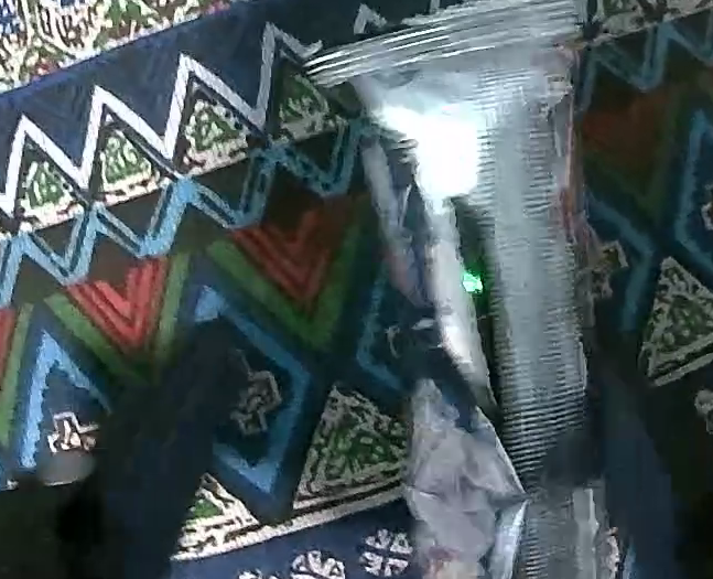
Input: In this image, is point x=462, y=222 over 30 centimetres away from the camera?
Output: nope
Input: In this image, is point x=217, y=271 over 6.3 centimetres away from the camera?
Output: yep
Input: In this image, is point x=319, y=315 over 20 centimetres away from the camera?
Output: nope
Input: In this image, is point x=222, y=488 over 25 centimetres away from the camera?
Output: nope
